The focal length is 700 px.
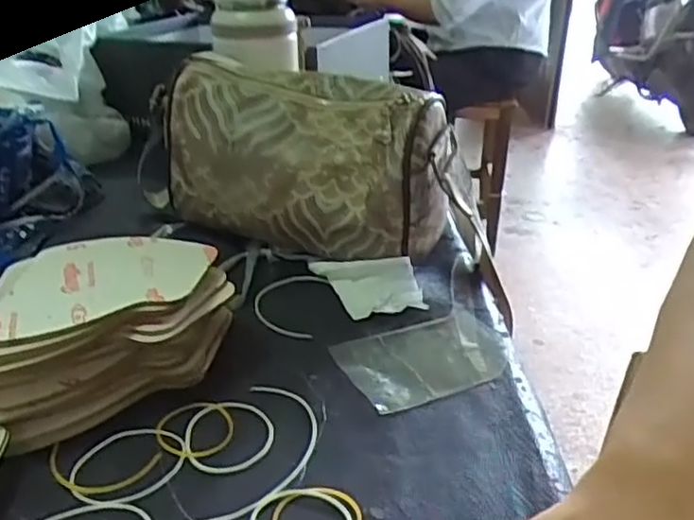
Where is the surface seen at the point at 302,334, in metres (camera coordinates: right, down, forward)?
(-0.032, 0.052, 0.490)

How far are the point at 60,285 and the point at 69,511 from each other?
0.453 feet

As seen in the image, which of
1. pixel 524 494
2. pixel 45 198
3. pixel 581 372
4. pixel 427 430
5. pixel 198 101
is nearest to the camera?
pixel 524 494

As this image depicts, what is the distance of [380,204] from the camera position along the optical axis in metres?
0.510

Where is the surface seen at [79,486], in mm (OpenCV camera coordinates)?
(-141, 119, 367)

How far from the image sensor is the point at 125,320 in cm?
40.5

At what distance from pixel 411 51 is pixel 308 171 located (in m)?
0.778

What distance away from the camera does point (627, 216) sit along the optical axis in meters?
2.748

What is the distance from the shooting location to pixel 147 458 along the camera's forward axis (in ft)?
1.275

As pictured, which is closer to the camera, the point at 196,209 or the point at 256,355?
the point at 256,355

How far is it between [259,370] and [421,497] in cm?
14.4

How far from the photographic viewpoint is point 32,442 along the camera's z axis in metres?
0.393

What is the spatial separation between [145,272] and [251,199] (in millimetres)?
138

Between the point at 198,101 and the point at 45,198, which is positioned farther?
the point at 45,198

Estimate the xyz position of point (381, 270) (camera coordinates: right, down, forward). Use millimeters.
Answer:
(26, 8, 531)

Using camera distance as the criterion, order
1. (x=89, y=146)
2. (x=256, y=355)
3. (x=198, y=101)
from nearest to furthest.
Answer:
1. (x=256, y=355)
2. (x=198, y=101)
3. (x=89, y=146)

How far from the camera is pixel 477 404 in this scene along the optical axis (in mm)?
430

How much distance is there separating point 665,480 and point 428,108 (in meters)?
0.366

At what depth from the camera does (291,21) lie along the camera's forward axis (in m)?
0.691

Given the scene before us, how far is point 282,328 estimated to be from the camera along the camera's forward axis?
19.68 inches

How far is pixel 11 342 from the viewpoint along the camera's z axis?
37.3 centimetres

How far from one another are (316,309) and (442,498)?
0.624 ft

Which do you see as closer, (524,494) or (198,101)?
(524,494)
